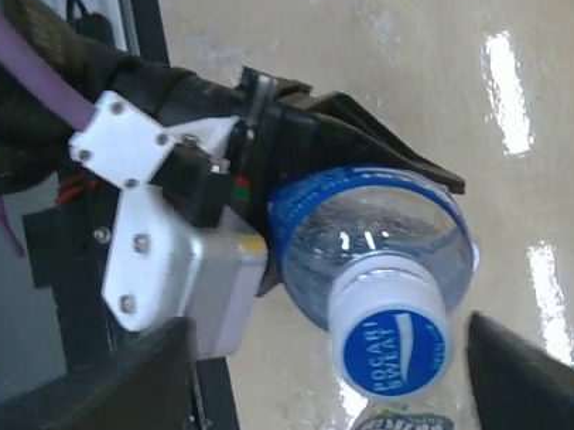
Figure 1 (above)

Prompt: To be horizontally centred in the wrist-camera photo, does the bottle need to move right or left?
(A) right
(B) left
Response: B

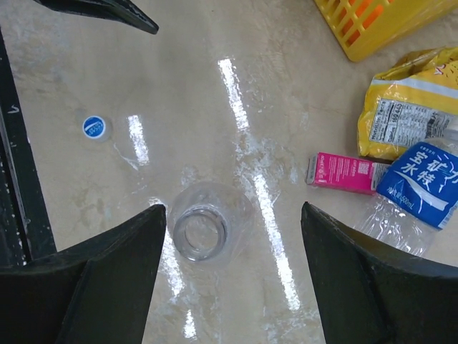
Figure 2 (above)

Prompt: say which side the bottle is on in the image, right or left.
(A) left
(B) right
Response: B

